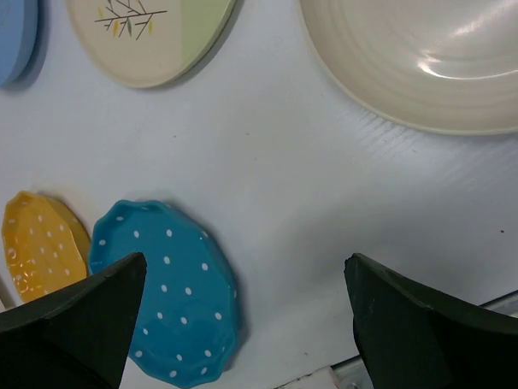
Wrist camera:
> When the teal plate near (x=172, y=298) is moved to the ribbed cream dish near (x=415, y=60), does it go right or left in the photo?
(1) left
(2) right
2
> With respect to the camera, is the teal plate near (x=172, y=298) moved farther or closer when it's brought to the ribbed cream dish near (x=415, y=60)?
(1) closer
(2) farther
1
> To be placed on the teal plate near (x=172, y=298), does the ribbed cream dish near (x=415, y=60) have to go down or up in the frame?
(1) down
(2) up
1
